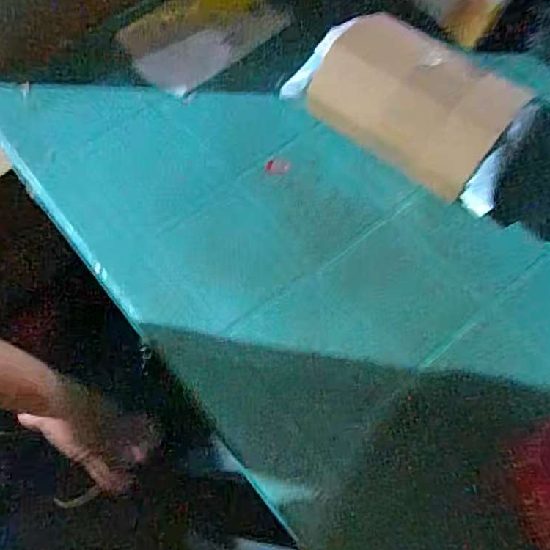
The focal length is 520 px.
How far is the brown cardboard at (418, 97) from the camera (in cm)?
44.3
